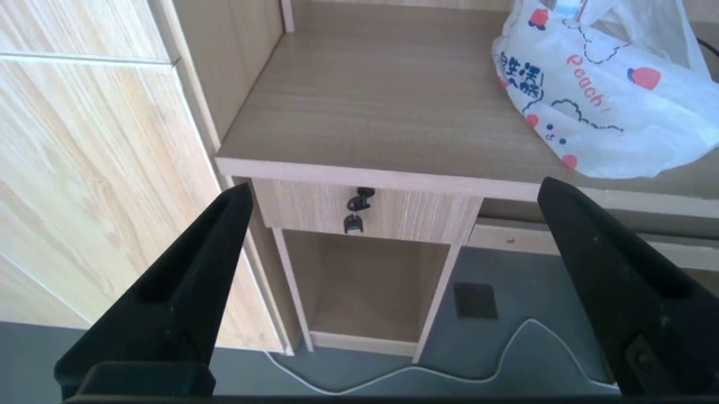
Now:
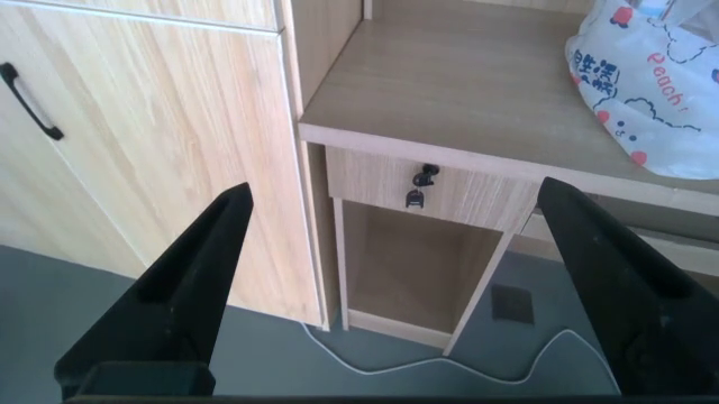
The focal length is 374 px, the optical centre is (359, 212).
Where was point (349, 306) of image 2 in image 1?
[311, 329]
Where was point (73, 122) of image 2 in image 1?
out of view
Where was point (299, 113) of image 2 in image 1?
[216, 146]
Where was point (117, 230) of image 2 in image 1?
[39, 283]
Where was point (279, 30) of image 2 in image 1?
[173, 62]
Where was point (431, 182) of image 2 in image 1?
[368, 205]
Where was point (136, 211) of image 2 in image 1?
[56, 262]
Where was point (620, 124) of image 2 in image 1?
[549, 127]
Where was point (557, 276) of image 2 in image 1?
[517, 268]
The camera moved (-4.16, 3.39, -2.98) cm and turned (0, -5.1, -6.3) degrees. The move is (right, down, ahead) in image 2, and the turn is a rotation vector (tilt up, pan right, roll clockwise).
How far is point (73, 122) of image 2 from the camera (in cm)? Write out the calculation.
In image 1: out of view, so can't triangulate
Estimated depth ≈ 56.4 cm
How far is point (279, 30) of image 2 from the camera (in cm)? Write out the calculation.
In image 1: (173, 62)
Lens distortion: small
With the camera's turn undone = (173, 62) rotated by (0, 5.1, 6.3) degrees = (229, 51)
Disparity in x = 229 − 279 = -50 px
Pixels from centre = 229 − 359 = -130 px
Depth = (focal length × move right − pixels from centre × move ahead) / disparity = (374 × (-4.16) − (-130) × (-2.98)) / (-50) = (-1555.84 − 387.4) / (-50) = -1943.24 / (-50) = 38.9 cm
